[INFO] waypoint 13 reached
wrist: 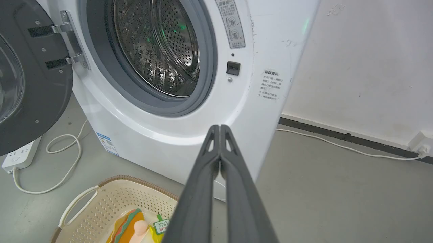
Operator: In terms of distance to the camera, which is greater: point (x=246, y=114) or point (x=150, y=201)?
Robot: point (x=150, y=201)
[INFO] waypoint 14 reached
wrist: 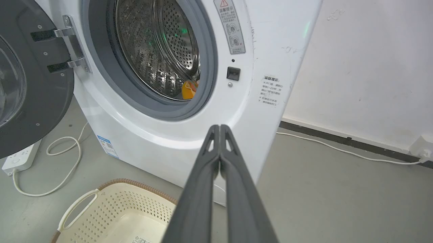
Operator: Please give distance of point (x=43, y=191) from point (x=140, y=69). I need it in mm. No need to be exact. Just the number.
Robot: 599
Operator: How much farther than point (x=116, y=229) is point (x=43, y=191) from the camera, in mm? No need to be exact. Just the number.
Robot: 85
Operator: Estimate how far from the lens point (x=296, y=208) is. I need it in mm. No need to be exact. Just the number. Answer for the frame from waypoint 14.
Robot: 579
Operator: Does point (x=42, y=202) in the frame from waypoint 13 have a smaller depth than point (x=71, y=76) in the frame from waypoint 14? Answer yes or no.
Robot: no
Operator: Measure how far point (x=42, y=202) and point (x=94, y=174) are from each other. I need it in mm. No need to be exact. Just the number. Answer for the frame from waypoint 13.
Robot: 182
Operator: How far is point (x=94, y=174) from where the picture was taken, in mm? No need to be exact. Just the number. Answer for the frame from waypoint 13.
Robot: 645
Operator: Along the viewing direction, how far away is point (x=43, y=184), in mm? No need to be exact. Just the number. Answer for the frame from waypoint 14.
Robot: 609
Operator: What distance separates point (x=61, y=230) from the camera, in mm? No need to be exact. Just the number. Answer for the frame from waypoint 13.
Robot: 369
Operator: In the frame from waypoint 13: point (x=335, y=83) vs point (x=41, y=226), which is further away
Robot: point (x=335, y=83)
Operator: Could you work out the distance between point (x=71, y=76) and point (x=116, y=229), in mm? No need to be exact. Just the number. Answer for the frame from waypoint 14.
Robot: 469
